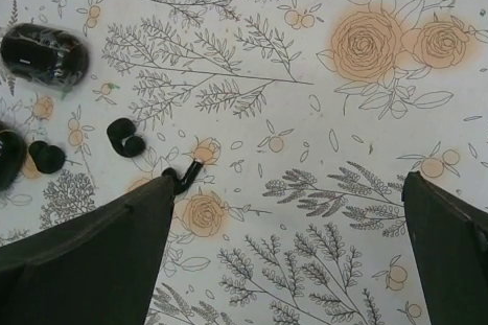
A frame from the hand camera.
1. Tell me the along-axis distance from the gripper's tips to the earbud located at column 122, row 129. Reply in plain English.
Looks like 9.3 centimeters.
2. Relative to my gripper, is the earbud located at column 122, row 129 on the left or the right? Reply in plain English.
Pretty sure it's left.
